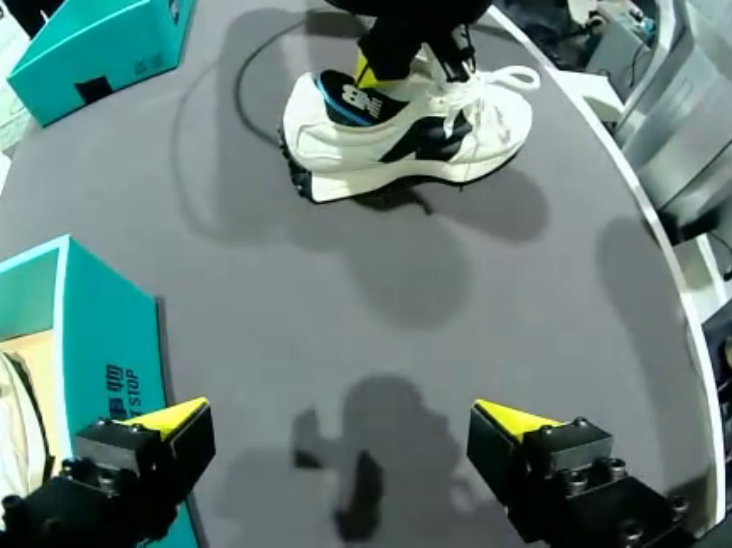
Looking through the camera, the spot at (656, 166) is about 56.6cm away.
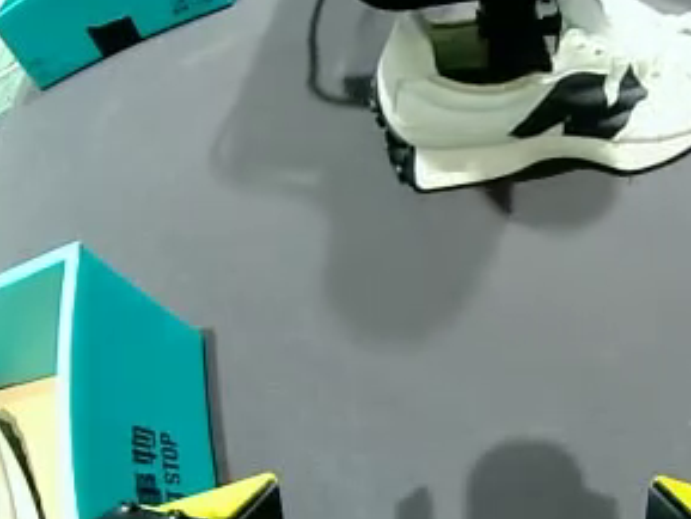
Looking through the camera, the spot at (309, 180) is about 39.2cm away.
